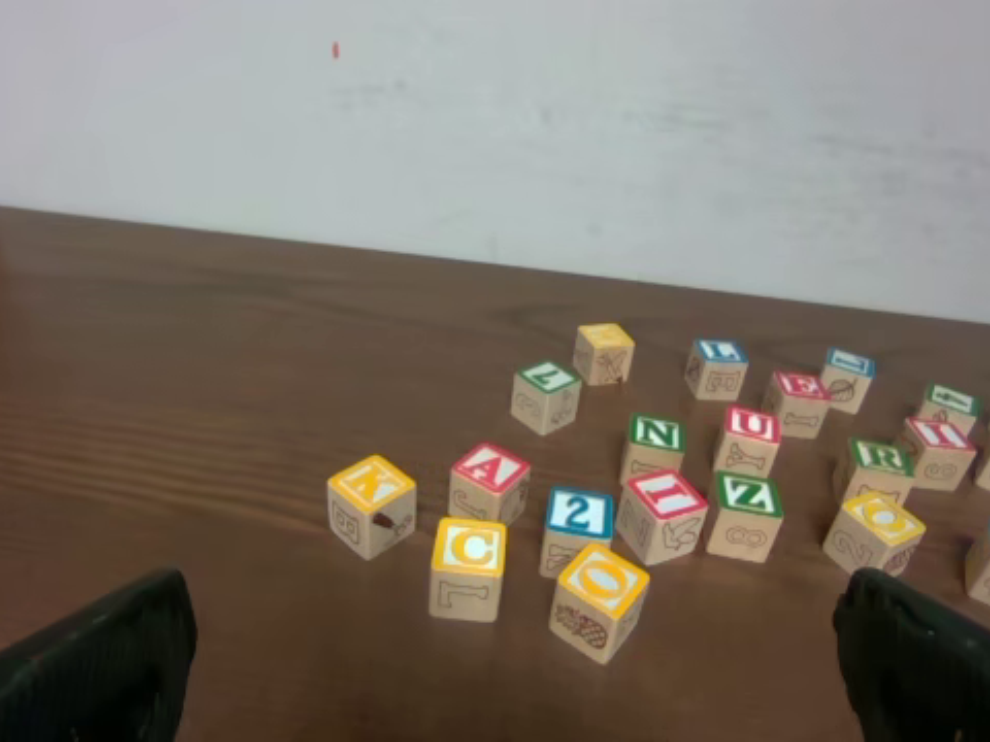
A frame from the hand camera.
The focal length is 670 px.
**If the wooden block at <471, 538> is pushed straight away from the wooden cube at <663, 506>, which way does the wooden block at <471, 538> slide in the image, left or right?
1: left 2: right**
1

**Which image half, left or right, should the arm drop a lid in so it is on the other side from the wooden cube at <663, 506>?
1: right 2: left**
2

